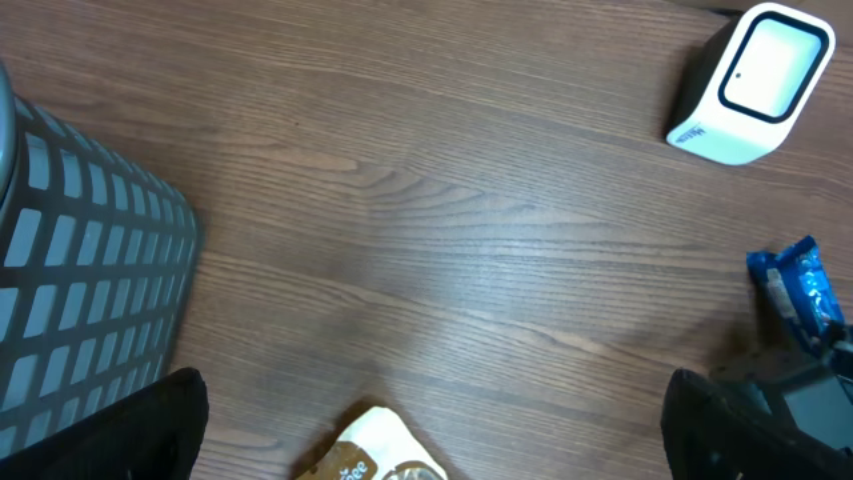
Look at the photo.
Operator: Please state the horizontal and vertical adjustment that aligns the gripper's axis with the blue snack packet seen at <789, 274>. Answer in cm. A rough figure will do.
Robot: Move 32cm right and 12cm down.
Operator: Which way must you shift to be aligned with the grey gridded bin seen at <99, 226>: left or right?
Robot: Left, judging by the image.
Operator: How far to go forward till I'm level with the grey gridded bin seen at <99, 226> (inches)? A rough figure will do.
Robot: That'd be 6in.
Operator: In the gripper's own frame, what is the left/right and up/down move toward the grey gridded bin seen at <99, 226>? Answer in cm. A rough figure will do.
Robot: Move 19cm left and 3cm down.
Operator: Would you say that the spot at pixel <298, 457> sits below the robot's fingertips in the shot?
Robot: Yes.
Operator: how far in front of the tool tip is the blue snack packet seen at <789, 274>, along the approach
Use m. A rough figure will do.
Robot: Still 0.26m.
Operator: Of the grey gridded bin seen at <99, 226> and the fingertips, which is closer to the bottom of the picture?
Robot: The fingertips are closer to the bottom edge than the grey gridded bin seen at <99, 226>.
